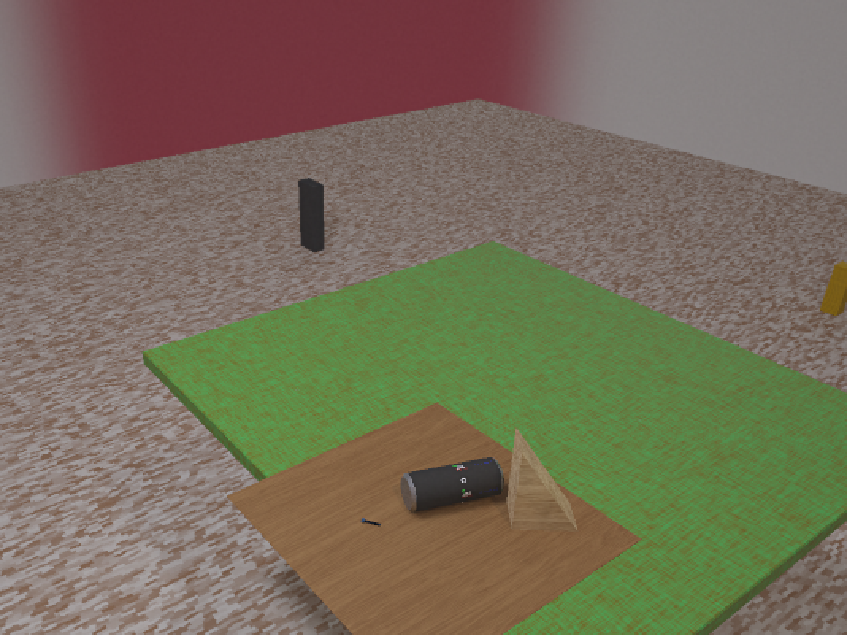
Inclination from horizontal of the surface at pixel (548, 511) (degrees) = 90
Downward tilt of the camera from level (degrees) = 28
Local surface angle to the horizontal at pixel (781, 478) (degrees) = 0
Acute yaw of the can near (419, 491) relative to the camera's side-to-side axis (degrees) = 21
